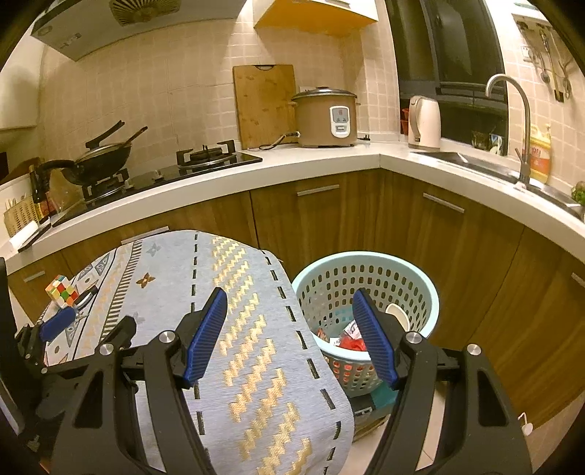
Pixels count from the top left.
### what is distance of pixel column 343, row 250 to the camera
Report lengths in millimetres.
803 mm

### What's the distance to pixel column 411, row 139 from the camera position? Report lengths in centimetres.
81.6 cm

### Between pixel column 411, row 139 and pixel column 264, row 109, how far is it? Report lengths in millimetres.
700 mm

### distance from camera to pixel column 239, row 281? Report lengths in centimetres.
32.4 cm

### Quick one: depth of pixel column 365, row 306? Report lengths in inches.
4.0 in

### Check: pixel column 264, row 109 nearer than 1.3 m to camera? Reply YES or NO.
YES

